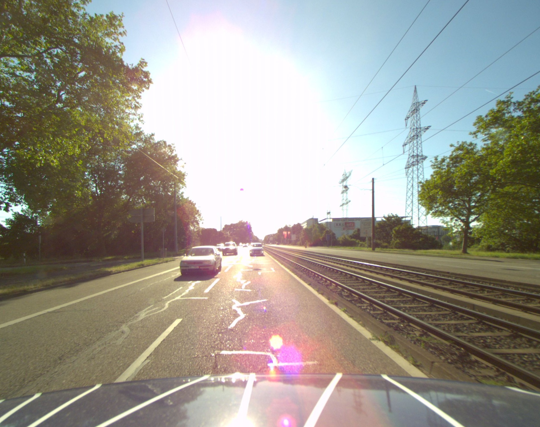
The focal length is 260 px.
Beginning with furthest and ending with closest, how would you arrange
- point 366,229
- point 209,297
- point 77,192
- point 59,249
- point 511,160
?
1. point 366,229
2. point 59,249
3. point 511,160
4. point 77,192
5. point 209,297

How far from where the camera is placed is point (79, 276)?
11.6m

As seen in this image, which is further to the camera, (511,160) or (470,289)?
(511,160)

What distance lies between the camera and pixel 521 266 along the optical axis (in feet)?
55.8

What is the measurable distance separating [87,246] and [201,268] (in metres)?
29.9

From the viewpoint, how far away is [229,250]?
32.3 meters

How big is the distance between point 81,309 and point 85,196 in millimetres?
9756

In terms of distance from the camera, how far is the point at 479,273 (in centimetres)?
1301

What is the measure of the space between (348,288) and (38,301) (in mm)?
10283

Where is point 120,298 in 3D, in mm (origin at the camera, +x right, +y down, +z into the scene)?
(-4803, 2712, 7604)

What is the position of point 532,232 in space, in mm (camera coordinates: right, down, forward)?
(30745, 2562, 32472)

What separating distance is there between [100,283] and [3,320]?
18.8ft

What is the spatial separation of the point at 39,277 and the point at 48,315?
904cm

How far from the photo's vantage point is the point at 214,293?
26.4 feet

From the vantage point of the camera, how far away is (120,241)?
39.8 meters

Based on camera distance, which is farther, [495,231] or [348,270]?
[495,231]

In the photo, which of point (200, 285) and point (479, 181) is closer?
point (200, 285)

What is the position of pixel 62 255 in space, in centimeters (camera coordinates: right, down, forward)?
(-2551, 508, 2916)

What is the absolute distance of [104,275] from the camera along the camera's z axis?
12398 millimetres

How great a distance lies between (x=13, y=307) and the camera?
6.49m

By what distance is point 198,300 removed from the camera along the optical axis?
7.16m

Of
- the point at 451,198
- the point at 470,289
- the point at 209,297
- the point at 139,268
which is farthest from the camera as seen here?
the point at 451,198

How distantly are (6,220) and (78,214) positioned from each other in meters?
11.6
